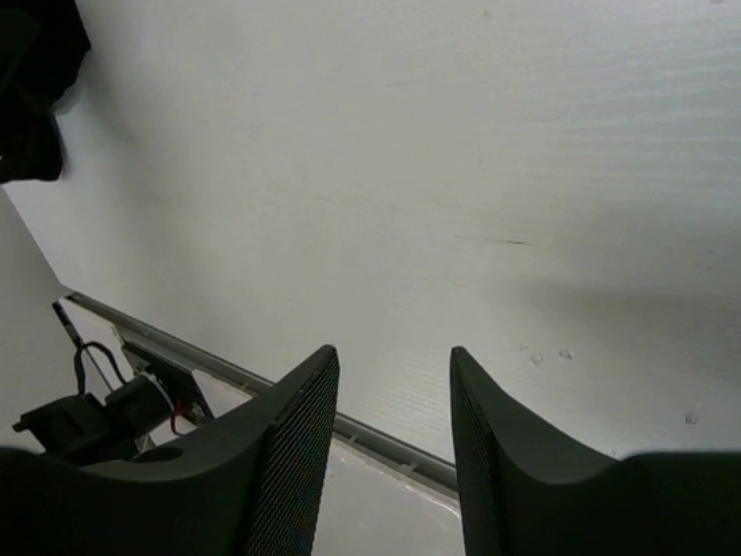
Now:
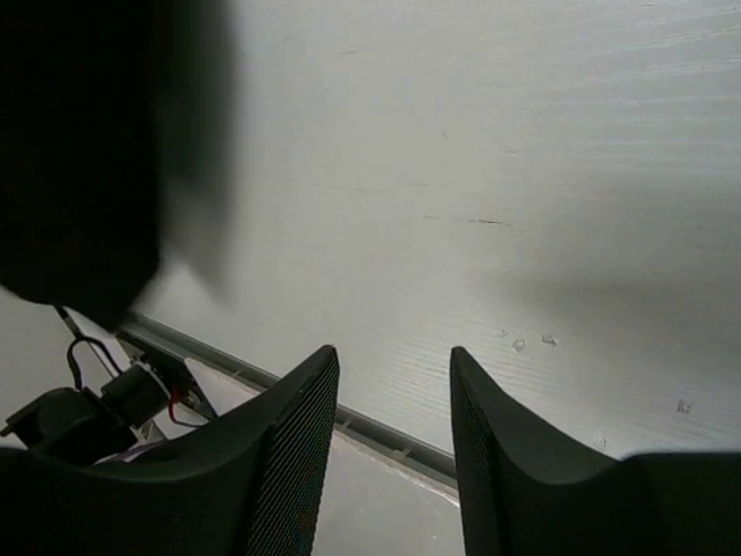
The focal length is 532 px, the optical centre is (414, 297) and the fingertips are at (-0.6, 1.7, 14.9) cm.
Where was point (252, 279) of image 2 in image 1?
[262, 290]
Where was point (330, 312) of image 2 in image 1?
[340, 323]
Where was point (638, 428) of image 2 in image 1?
[648, 440]
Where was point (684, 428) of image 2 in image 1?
[691, 439]
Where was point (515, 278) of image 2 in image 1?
[534, 294]
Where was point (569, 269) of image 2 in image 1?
[587, 288]
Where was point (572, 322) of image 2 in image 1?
[588, 337]
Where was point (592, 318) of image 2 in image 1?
[608, 334]
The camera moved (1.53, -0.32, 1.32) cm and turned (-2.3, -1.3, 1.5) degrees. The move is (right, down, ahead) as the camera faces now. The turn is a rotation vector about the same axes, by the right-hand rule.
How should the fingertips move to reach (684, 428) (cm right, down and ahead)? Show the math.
Same point in image 1: (691, 439)
Lens distortion: small
Corrected for the turn = (691, 439) rotated by (2.3, 1.3, -1.5) degrees = (707, 410)
Disparity in x = 707 - 684 = 23 px
Pixels from centre = 707 - 414 = 293 px
Depth = (focal length · move right - pixels from centre · move ahead) / disparity = (532 · 1.53 - 293 · 1.32) / 23 = (813.96 - 386.76) / 23 = 427.2 / 23 = 18.6 cm
Right of the camera ≈ 9.6 cm
Down from the camera ≈ 4.6 cm
From the fingertips = (right, down, depth) - fingertips = (9.6, 4.6, 18.6) - (-0.6, 1.7, 14.9) = (10.2, 2.9, 3.7) cm
If I closed now, would that point be between the fingertips? no
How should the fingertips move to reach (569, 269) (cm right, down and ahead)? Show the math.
Same point in image 1: (587, 288)
Lens distortion: small
Corrected for the turn = (587, 288) rotated by (2.3, 1.3, -1.5) degrees = (600, 262)
Disparity in x = 600 - 569 = 31 px
Pixels from centre = 600 - 414 = 186 px
Depth = (focal length · move right - pixels from centre · move ahead) / disparity = (532 · 1.53 - 186 · 1.32) / 31 = (813.96 - 245.52) / 31 = 568.44 / 31 = 18.3 cm
Right of the camera = (x - centre x) · depth / focal length = (569 - 414) · 18.3 / 532 = 5.3 cm
Down from the camera = (y - centre y) · depth / focal length = (269 - 297) · 18.3 / 532 = -1.0 cm
From the fingertips = (right, down, depth) - fingertips = (5.3, -1.0, 18.3) - (-0.6, 1.7, 14.9) = (5.9, -2.7, 3.4) cm
If I closed now, would that point be between the fingertips? no
